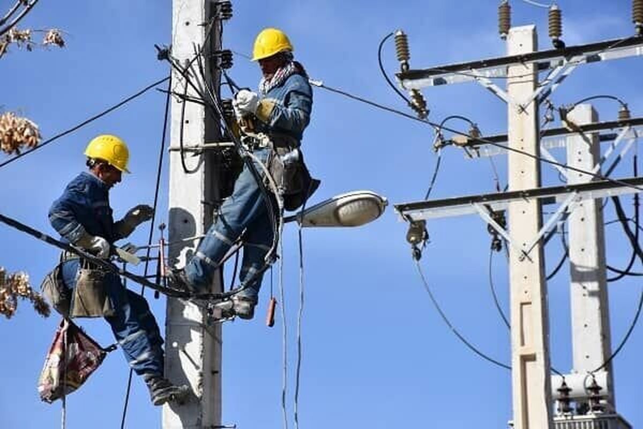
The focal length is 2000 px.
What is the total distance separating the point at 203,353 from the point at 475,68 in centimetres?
729

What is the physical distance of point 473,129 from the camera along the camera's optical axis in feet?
66.4

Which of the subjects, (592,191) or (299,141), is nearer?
(299,141)

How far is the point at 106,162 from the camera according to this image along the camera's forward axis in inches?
517

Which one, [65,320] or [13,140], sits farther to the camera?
[65,320]

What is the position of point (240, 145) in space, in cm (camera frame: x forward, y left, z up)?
(1260, 51, 43)

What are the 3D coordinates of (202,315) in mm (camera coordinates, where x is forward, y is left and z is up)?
(12438, 740, -629)

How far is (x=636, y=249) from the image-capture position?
69.7 ft

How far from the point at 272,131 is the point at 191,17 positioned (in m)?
0.91

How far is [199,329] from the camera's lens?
488 inches

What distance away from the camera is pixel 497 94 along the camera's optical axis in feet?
61.5

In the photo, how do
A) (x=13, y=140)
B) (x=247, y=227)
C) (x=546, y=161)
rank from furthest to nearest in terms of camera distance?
(x=546, y=161)
(x=247, y=227)
(x=13, y=140)

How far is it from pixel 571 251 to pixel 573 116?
1450 mm

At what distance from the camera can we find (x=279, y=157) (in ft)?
41.8

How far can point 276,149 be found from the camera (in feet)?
42.0

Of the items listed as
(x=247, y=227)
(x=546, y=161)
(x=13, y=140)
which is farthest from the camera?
(x=546, y=161)

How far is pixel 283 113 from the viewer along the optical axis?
12.7m

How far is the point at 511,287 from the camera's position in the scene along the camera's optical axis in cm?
1797

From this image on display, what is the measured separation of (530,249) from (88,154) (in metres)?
5.97

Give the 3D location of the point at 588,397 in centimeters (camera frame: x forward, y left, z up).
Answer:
(1936, -259, -178)

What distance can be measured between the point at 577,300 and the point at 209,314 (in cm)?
841

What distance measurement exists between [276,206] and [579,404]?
7.44m

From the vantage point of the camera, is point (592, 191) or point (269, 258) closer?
point (269, 258)
